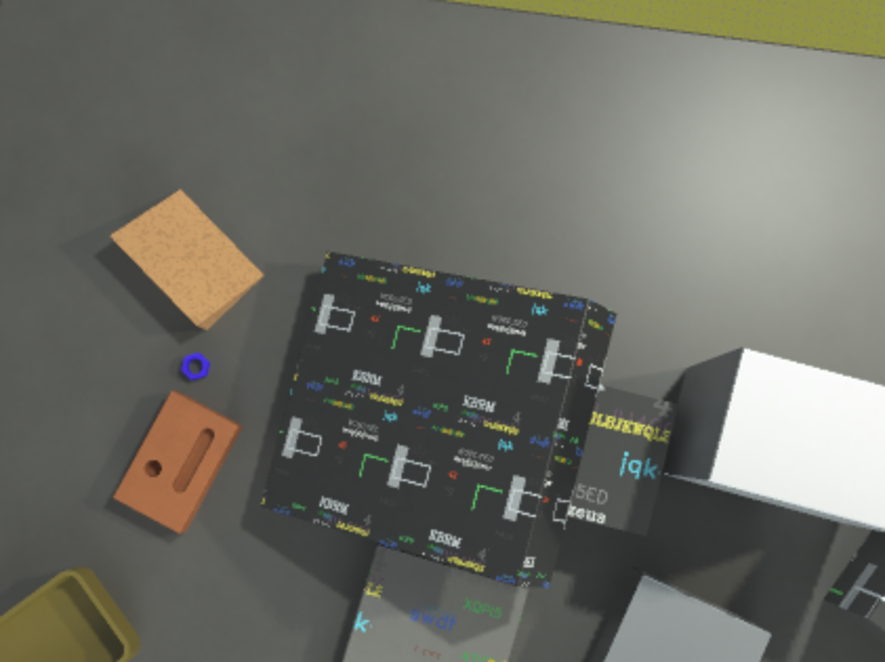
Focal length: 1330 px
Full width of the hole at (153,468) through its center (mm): 9 mm
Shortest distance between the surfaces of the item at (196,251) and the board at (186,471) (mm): 36 mm
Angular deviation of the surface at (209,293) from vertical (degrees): 58°
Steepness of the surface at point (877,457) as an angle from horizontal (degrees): 0°
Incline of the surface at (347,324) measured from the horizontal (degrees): 28°
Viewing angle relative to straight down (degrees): 5°
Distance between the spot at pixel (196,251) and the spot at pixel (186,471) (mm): 118 mm
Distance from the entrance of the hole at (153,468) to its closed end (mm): 10 mm
